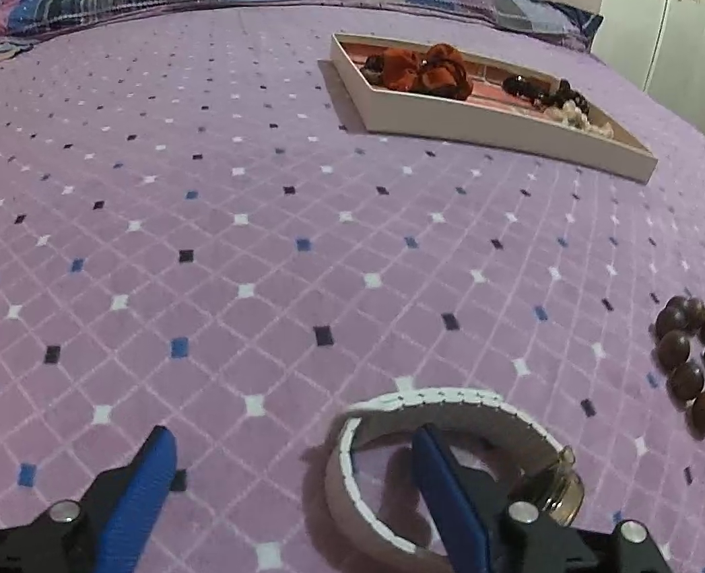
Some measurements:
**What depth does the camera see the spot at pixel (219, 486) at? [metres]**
0.109 meters

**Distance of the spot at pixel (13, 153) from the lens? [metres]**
0.247 meters

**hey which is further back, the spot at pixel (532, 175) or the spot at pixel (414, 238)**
The spot at pixel (532, 175)

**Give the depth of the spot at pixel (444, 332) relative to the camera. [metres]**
0.166 meters

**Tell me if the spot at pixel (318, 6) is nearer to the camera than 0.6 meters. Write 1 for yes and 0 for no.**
0

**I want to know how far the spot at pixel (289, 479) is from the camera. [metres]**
0.115 meters

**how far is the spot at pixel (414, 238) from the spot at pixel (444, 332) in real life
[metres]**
0.062 meters

